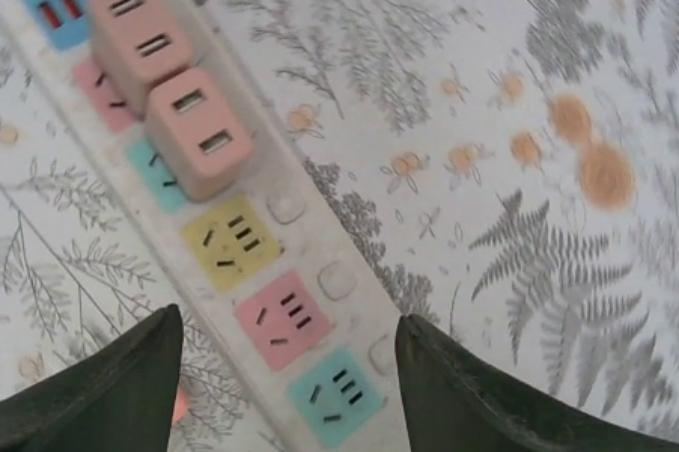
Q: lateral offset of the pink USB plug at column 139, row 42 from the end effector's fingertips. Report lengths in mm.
56 millimetres to the left
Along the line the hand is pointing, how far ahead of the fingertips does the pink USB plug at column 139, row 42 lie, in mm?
~116 millimetres
